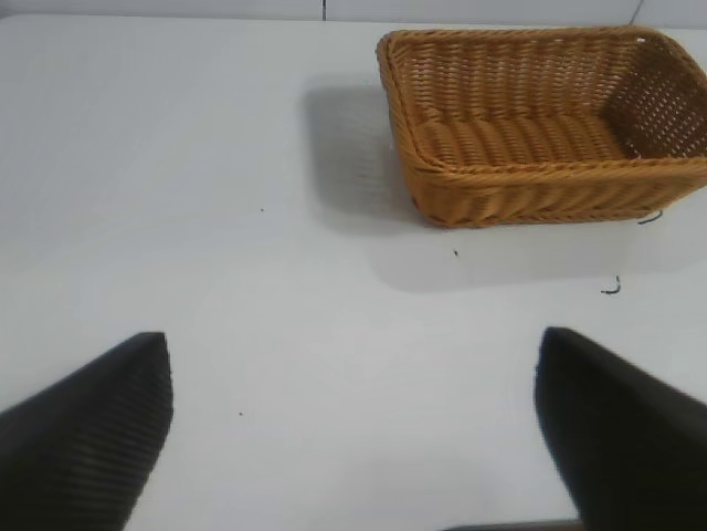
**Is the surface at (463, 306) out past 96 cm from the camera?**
nope

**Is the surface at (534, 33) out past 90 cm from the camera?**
nope

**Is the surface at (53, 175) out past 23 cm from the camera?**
yep

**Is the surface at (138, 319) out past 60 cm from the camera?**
nope

